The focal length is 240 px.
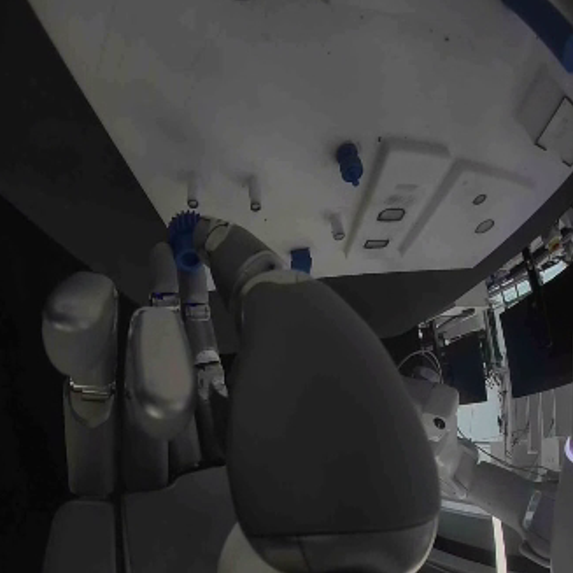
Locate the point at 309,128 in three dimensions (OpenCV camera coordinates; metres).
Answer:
(0.015, -0.073, 0.127)

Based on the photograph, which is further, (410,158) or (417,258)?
(417,258)

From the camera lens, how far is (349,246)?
0.225 meters

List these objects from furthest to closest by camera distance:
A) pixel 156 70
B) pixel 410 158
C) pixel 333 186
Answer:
pixel 333 186 → pixel 410 158 → pixel 156 70

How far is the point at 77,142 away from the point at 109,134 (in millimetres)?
24

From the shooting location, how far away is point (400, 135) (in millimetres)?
133

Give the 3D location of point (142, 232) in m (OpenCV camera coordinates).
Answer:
(-0.120, -0.041, 0.174)

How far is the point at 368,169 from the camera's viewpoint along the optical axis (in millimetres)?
155

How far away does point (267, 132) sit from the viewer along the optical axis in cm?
12.5

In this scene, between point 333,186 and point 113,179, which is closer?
point 113,179

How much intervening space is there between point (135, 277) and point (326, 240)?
21.1 centimetres

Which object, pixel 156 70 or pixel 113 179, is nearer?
pixel 156 70

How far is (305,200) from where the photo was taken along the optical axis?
17.8 centimetres

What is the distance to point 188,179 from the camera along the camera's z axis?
0.140 metres

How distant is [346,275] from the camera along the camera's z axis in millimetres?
299

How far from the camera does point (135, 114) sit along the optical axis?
0.312 feet

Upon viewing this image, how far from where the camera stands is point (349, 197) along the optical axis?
0.178 meters

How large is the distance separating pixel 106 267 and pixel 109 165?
127 millimetres

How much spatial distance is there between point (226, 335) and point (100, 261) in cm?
31.0

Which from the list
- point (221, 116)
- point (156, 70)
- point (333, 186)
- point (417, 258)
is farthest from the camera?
point (417, 258)

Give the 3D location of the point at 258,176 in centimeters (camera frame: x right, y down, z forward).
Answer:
(-1.7, -5.9, 15.1)

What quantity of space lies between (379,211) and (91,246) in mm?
253

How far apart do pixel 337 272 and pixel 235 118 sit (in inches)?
7.88
